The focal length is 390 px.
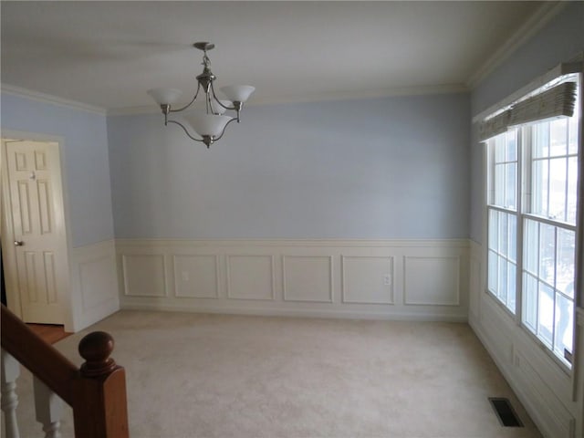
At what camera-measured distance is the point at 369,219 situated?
4328 mm

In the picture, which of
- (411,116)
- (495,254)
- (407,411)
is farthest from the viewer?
(411,116)

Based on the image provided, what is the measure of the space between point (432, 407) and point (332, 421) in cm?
70

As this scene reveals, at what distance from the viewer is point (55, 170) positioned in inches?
162

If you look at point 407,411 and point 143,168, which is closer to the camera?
point 407,411

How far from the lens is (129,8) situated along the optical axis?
2076 mm

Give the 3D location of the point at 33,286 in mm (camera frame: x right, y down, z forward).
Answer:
(-2962, 768, 4504)

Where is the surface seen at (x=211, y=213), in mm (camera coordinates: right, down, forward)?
(-957, -59, 4664)

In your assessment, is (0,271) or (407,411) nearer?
(407,411)

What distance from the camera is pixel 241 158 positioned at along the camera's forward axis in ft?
14.8

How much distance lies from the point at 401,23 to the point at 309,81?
1452mm

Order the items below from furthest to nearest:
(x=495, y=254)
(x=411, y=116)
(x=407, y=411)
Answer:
(x=411, y=116) → (x=495, y=254) → (x=407, y=411)

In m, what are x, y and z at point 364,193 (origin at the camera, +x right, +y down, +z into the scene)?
(0.80, -0.28, 4.31)

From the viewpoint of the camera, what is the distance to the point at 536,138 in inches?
99.9

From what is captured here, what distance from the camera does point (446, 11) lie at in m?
2.19

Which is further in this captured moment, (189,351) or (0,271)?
(0,271)

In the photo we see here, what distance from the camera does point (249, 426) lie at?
2508 mm

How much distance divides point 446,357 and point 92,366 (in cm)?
319

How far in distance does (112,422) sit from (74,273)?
3.88 meters

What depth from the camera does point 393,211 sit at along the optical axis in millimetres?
4270

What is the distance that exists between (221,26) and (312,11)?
0.56 m

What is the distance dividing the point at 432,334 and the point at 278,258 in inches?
71.7

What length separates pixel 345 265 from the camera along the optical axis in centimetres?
443
